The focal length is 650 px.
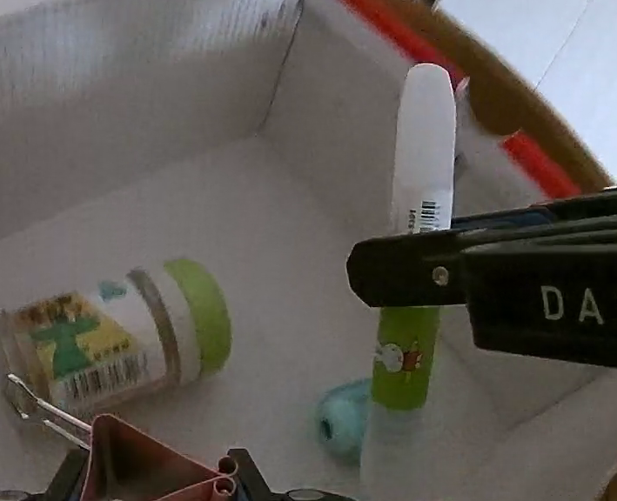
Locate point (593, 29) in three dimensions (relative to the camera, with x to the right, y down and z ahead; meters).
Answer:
(0.789, -0.591, 1.566)

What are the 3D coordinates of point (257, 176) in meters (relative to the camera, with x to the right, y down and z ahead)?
(-0.024, -0.036, 0.316)

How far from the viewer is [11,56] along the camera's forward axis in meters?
0.19

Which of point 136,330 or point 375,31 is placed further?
point 375,31

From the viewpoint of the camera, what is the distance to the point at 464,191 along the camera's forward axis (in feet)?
0.82

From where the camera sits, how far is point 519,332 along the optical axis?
10.3 centimetres

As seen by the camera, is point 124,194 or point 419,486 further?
point 124,194

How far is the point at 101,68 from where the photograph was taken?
8.95 inches

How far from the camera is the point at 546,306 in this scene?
0.10 metres

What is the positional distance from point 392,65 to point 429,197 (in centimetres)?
10.0

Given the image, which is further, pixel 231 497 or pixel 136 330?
pixel 136 330

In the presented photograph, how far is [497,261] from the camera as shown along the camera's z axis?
0.340 ft

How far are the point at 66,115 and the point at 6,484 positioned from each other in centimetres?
13.8

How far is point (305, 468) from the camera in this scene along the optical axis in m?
0.24

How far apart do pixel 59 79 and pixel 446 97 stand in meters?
0.14

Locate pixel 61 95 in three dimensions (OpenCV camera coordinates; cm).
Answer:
(-8.8, -5.8, 22.2)

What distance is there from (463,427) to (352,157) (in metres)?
0.13

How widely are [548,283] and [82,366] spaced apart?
14.6cm

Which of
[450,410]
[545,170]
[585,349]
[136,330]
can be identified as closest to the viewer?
[585,349]

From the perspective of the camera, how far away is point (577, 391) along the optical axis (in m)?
0.24

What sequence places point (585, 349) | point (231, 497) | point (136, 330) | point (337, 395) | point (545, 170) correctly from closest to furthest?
point (585, 349) < point (231, 497) < point (136, 330) < point (545, 170) < point (337, 395)

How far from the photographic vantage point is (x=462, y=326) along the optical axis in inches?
11.12

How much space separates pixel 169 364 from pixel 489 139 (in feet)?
0.46
